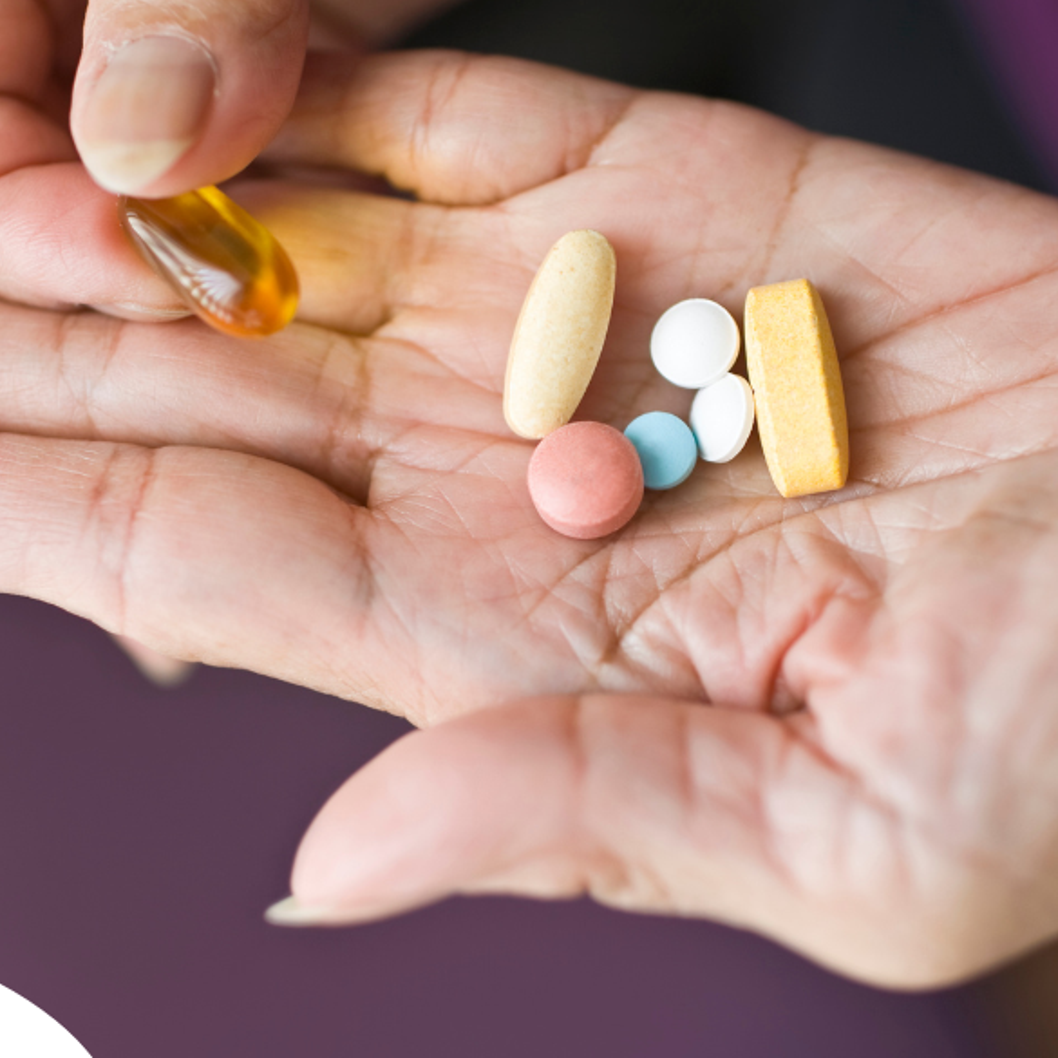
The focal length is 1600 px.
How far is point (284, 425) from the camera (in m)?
0.15
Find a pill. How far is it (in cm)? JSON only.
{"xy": [796, 387], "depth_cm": 14.7}
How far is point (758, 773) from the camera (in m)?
0.12
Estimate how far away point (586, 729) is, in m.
0.12
